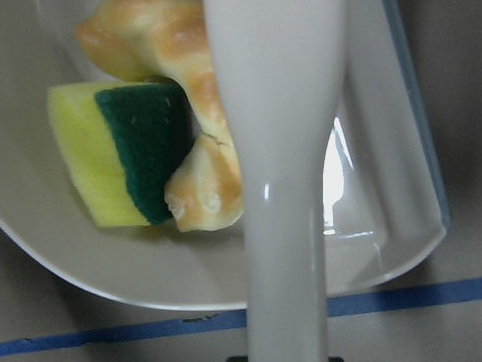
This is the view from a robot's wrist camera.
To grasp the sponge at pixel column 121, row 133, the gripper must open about 5 centimetres.
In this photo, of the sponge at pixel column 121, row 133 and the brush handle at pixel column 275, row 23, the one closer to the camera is the brush handle.
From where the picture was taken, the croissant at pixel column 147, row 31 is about 18 centimetres away.
